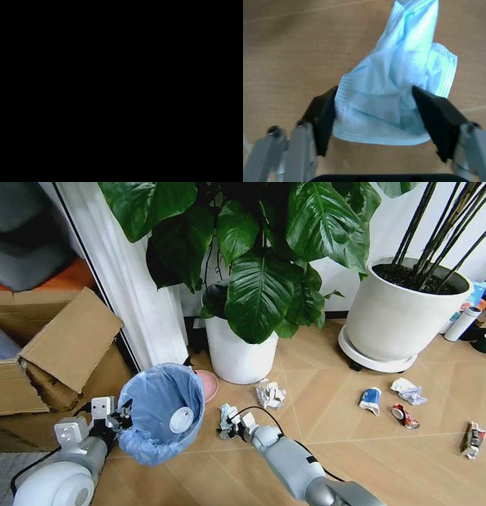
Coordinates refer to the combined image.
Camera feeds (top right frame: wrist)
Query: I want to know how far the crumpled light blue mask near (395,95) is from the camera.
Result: 13 cm
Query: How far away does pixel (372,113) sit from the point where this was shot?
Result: 13 cm
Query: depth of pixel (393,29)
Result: 12 cm
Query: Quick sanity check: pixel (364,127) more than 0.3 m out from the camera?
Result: No
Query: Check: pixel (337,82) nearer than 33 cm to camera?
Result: Yes
